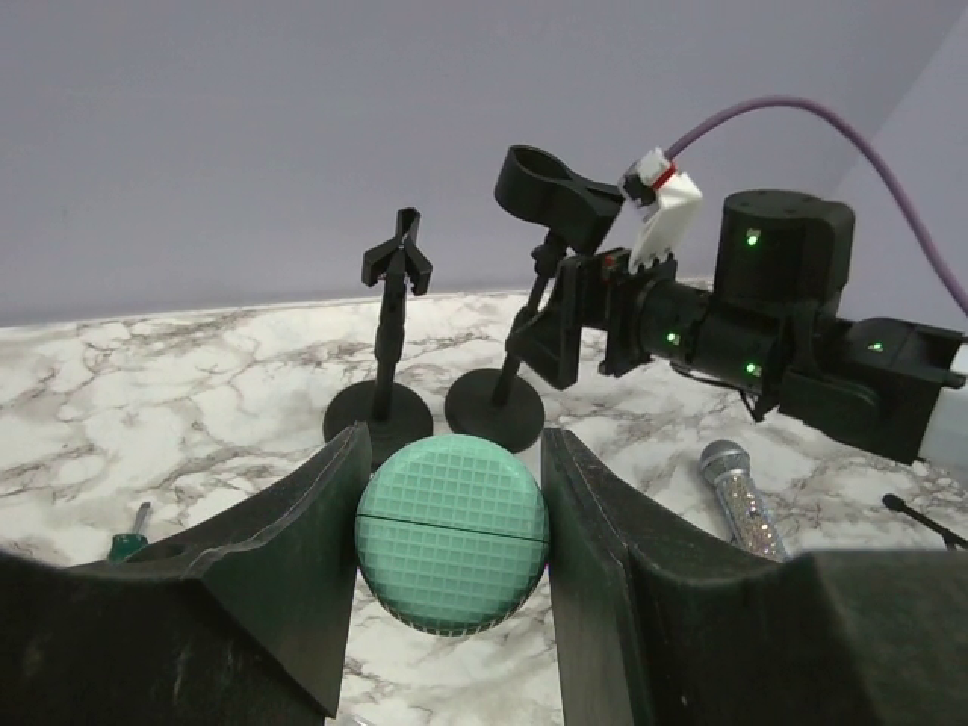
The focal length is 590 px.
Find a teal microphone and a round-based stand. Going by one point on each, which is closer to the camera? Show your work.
Teal microphone: pixel (451, 515), depth ≈ 11.0 cm
Round-based stand: pixel (511, 424), depth ≈ 62.5 cm
Comparison: 11.0 < 62.5
Answer: teal microphone
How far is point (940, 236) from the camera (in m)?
0.760
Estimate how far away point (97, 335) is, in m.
0.610
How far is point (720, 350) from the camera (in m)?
0.384
